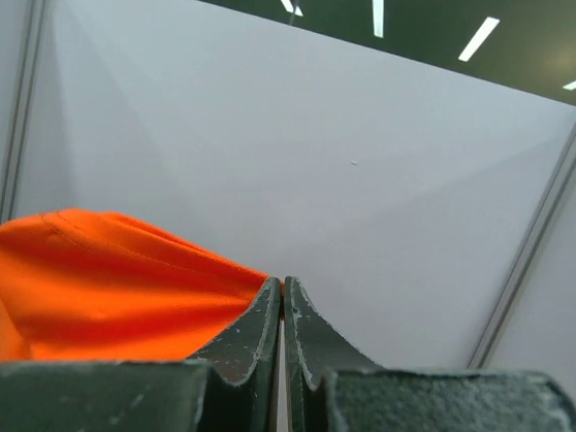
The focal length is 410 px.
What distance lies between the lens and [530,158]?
781 mm

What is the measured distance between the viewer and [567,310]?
77.1cm

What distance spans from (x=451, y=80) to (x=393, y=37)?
225.8 centimetres

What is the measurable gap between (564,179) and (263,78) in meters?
0.636

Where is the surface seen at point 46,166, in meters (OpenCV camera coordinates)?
(-0.609, -0.125, 1.026)

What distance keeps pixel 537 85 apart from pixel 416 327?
245.9 cm

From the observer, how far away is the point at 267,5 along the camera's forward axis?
278.8cm

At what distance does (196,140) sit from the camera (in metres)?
0.926

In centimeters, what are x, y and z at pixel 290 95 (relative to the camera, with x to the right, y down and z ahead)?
(0.6, -25.5, 86.5)

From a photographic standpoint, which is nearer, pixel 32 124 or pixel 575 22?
pixel 32 124

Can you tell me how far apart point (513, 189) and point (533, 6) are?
6.788 feet

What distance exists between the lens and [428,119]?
812mm

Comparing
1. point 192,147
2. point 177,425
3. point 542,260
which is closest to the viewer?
point 177,425

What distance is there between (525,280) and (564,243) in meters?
0.102

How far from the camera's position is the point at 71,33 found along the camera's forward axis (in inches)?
37.53

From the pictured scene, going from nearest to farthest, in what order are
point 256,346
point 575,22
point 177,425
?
point 177,425 < point 256,346 < point 575,22

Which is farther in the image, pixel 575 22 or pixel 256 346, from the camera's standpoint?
pixel 575 22

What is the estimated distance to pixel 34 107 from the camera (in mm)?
1006

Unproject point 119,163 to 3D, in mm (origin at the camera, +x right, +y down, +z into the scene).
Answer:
(-406, -126, 979)

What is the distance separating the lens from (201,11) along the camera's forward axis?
88.0 centimetres

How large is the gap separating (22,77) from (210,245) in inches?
23.92

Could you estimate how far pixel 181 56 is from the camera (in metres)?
0.904

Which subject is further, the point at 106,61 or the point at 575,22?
the point at 575,22
